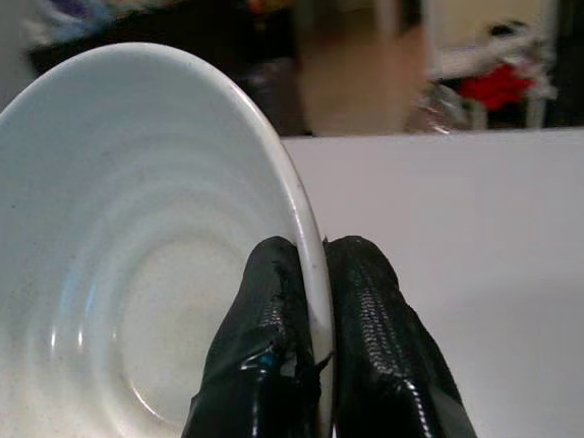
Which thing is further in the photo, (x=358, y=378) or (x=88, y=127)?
(x=88, y=127)

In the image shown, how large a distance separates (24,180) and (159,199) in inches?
1.86

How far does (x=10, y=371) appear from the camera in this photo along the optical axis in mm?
142

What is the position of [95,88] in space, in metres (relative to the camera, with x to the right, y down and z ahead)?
(-0.059, -0.039, 0.121)

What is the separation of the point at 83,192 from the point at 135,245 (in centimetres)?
2.6

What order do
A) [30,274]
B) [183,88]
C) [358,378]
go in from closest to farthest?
[358,378] → [183,88] → [30,274]

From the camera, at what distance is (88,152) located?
0.134 m

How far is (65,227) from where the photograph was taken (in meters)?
0.143

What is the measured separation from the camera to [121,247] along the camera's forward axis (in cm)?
14.1

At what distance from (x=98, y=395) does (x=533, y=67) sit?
4.419ft

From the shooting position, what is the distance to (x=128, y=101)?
0.399 ft

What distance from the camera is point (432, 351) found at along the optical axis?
6.2 centimetres

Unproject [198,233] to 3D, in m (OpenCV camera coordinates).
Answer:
(-0.030, 0.005, 0.133)

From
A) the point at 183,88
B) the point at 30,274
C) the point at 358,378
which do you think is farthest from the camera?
the point at 30,274

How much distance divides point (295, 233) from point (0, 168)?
11.5 centimetres

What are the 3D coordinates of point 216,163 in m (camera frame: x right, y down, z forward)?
(-0.022, -0.017, 0.121)

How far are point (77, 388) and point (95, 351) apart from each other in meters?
0.014

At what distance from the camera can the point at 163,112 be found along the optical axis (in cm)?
12.0

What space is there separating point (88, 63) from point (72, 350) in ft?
0.319

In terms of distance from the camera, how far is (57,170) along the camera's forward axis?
0.449ft

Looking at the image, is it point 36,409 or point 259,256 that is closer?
point 259,256

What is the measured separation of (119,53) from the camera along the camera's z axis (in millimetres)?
106

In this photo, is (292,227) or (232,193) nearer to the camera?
(292,227)
